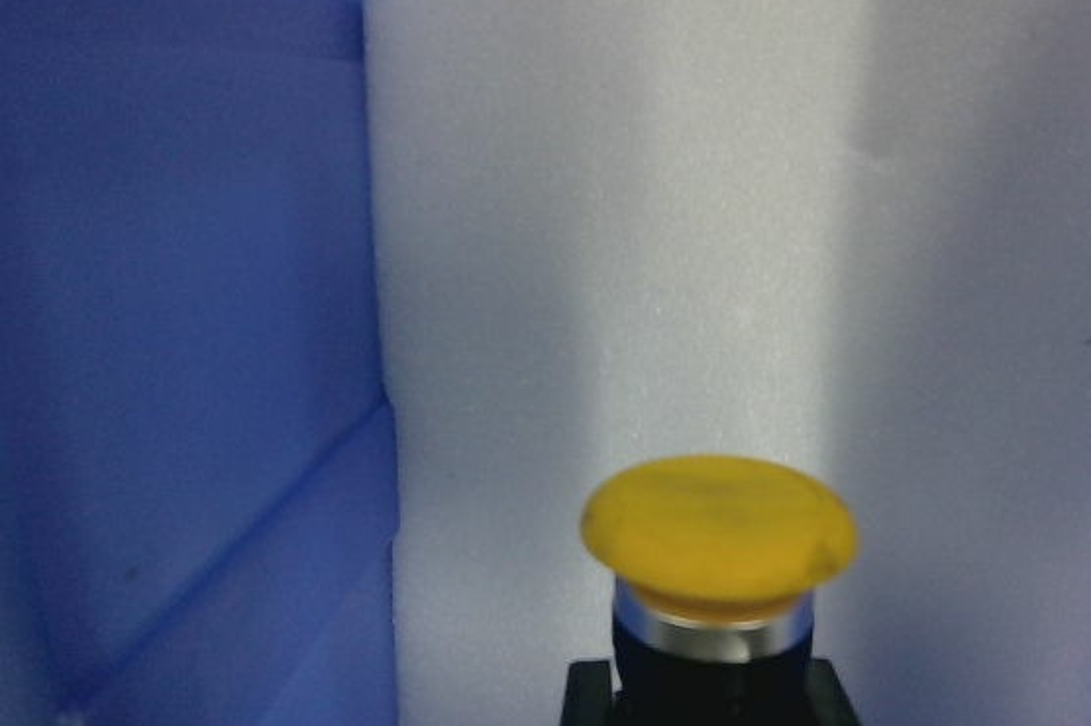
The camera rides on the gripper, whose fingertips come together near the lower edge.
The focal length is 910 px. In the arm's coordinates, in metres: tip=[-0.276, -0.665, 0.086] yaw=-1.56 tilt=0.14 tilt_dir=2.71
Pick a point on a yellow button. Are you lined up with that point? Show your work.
Yellow button: pixel (713, 534)
Spot straight below the gripper: (699, 715)
Offset right in the image: about 0.002 m
Offset up in the image: about 0.037 m
Image right, in the arm's axes = (cos(yaw), sin(yaw)) = (cos(-1.56), sin(-1.56)) = (0.011, -1.000)
Image up, in the arm's axes = (-sin(yaw), cos(yaw)) = (1.000, 0.011)
Move = offset right * image right + offset up * image up = 0.002 * (0.011, -1.000) + 0.037 * (1.000, 0.011) = (0.037, -0.002) m
New position = tip + move = (-0.276, -0.665) + (0.037, -0.002) = (-0.239, -0.667) m
Length of the move = sqrt(0.037^2 + (-0.002)^2) = 0.037 m
Lined up (within 0.02 m)? 0.037 >= 0.02, so no
